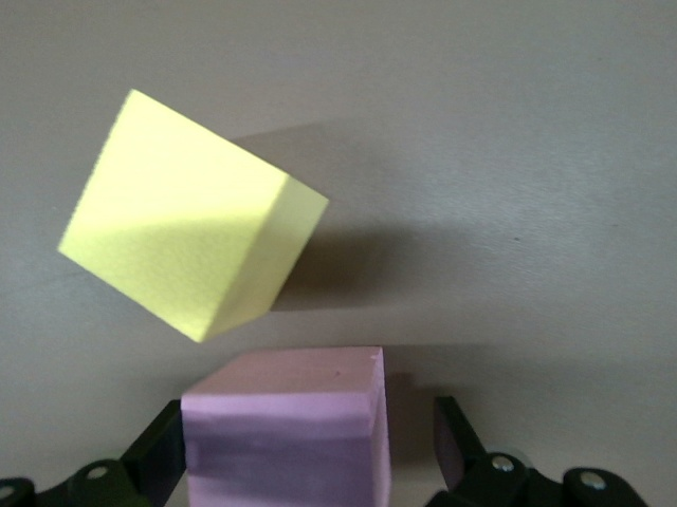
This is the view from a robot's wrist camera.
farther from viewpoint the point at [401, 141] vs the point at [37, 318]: The point at [37, 318]
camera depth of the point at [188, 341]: 195 mm
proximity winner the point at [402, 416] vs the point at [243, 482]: The point at [243, 482]
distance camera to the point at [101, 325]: 203 mm
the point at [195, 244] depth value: 130 mm
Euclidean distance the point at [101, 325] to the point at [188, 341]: 48 mm
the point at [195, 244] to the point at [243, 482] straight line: 77 mm
